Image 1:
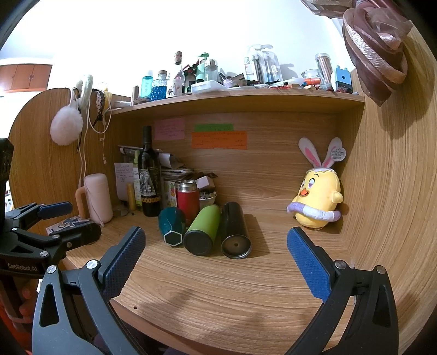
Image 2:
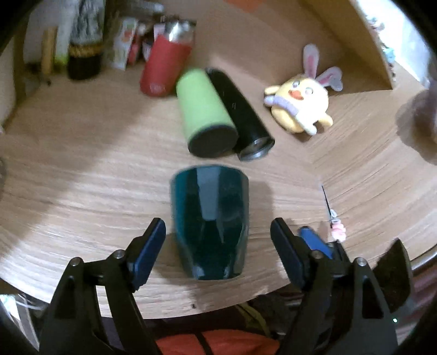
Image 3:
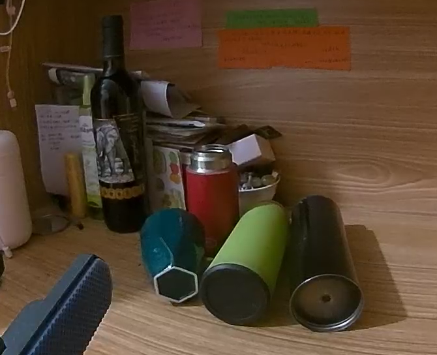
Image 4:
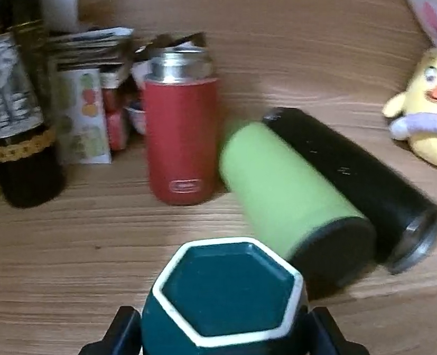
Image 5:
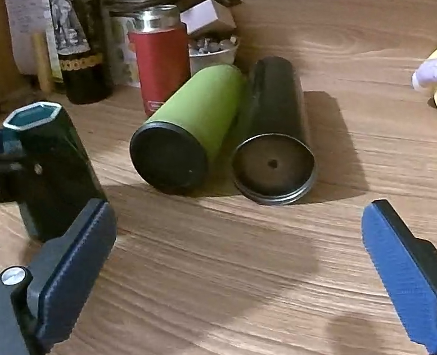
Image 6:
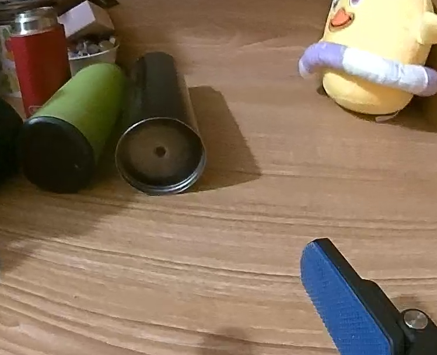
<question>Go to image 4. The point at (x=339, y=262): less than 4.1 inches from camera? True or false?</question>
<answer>false</answer>
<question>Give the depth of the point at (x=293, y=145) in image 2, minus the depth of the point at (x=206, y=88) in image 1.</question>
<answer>4.3 inches</answer>
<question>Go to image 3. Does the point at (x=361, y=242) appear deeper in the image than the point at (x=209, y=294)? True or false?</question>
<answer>true</answer>
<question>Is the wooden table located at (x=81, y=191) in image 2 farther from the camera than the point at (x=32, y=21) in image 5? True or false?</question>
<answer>false</answer>
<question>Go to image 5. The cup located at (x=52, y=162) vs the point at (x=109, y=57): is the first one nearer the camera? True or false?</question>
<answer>true</answer>
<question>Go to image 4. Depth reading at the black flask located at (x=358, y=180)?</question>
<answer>9.0 inches</answer>
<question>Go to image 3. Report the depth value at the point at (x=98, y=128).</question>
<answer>20.4 inches</answer>
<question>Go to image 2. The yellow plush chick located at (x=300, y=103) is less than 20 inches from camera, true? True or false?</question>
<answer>true</answer>
